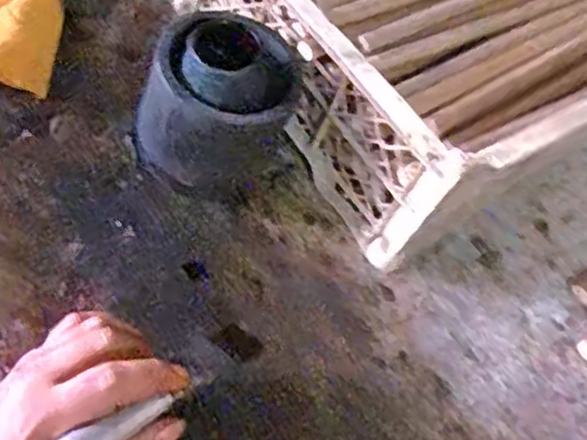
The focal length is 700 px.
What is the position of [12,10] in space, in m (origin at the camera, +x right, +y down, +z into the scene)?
(-0.220, -0.163, 0.508)

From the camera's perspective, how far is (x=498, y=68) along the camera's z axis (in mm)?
543

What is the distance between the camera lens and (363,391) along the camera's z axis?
1.602ft

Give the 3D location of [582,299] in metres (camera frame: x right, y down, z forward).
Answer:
(0.204, 0.052, 0.563)

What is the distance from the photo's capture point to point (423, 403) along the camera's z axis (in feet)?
1.634

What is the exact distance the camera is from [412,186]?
47.8cm

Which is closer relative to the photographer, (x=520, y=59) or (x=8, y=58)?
(x=8, y=58)

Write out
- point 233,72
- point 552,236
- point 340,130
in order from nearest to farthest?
point 233,72
point 340,130
point 552,236

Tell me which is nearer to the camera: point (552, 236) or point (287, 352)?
point (287, 352)

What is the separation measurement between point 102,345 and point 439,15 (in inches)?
14.12

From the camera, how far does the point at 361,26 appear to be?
523mm

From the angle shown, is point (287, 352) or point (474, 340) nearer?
point (287, 352)

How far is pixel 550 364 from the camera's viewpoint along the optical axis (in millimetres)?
535

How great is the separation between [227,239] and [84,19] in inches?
8.84

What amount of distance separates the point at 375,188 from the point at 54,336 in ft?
0.806

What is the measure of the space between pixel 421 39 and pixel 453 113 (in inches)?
2.82

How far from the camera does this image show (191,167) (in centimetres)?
49.5

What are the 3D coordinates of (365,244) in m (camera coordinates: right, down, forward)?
(0.051, 0.015, 0.541)

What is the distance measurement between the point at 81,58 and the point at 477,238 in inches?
13.35

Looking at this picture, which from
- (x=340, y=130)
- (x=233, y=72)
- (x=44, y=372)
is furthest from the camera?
(x=340, y=130)

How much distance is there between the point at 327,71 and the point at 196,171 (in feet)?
0.395

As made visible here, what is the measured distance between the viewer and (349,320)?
0.508 metres

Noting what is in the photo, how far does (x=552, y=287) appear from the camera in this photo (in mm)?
565
